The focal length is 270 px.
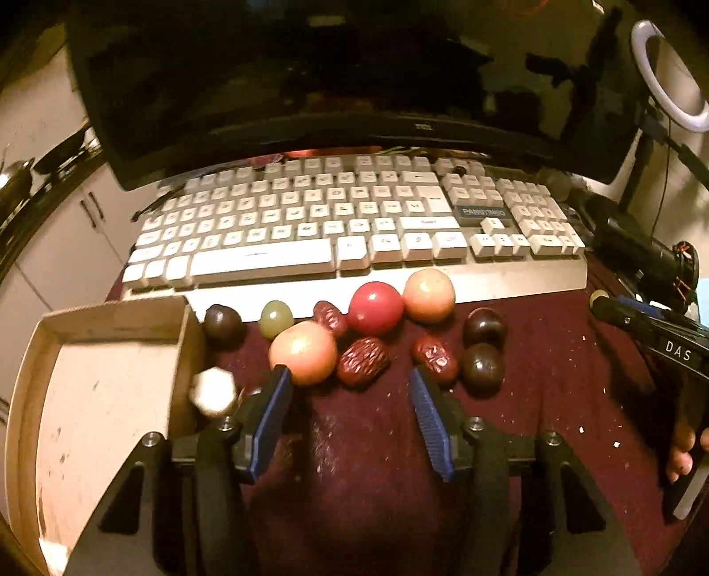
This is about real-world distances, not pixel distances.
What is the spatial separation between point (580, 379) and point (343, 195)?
8.86 inches

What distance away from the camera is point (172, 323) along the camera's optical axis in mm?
144

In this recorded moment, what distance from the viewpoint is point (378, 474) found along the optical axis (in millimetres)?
112

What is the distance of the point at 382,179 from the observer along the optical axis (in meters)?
0.216

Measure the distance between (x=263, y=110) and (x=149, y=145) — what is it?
0.436ft

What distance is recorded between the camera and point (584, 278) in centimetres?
19.1

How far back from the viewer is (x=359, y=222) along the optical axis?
190mm

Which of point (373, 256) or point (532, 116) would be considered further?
point (532, 116)

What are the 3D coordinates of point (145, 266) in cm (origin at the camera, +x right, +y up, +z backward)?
(-16.5, 2.6, -17.3)

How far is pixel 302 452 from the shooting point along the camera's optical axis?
119 millimetres

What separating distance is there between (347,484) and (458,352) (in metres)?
0.098

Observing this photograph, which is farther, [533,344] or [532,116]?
[532,116]

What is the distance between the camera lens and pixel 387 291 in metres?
0.152

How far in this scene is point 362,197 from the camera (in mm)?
205

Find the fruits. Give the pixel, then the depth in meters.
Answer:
(375,309), 0.147 meters

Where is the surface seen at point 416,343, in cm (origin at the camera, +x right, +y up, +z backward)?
(3.6, -2.4, -14.6)

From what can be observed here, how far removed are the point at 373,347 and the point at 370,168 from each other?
0.544 ft
